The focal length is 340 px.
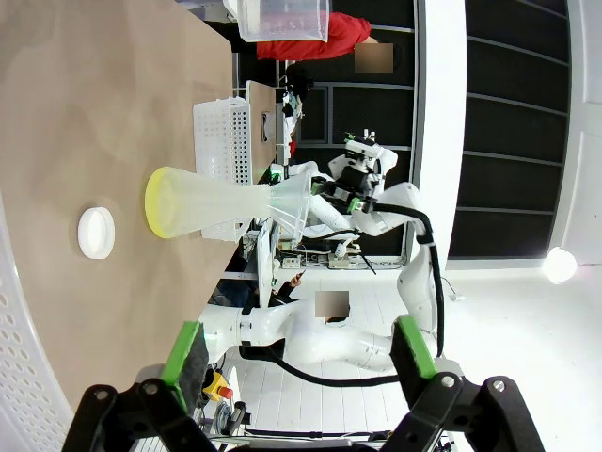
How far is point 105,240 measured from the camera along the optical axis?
12.63 inches

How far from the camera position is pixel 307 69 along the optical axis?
13.682 feet

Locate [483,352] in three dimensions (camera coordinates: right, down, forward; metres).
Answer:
(2.059, 1.342, 3.248)

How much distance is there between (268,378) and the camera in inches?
125.45

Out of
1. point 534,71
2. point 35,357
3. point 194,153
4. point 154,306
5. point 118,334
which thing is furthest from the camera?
point 534,71

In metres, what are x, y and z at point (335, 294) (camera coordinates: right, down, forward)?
(0.283, 0.489, 2.643)

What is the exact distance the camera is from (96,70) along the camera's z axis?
285mm

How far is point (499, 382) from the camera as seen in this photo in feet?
0.297

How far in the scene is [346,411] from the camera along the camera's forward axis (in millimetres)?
2806

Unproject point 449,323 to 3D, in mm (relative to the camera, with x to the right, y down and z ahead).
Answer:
(1830, 1114, 3785)

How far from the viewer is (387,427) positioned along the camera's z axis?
8.561 ft

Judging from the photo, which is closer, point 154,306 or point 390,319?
point 154,306

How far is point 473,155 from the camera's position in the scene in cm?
428.9

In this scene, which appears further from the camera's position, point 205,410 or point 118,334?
point 205,410

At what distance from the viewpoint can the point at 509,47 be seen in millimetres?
3602

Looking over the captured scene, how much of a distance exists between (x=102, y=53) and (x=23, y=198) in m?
0.189

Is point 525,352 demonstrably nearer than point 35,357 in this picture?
No

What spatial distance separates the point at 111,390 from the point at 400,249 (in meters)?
5.329

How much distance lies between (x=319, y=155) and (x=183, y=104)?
4238mm

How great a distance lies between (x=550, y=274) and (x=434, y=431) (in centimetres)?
336.9

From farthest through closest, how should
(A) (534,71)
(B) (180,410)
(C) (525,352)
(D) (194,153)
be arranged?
(A) (534,71) > (C) (525,352) > (D) (194,153) > (B) (180,410)

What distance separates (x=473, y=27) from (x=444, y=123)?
57.88 inches
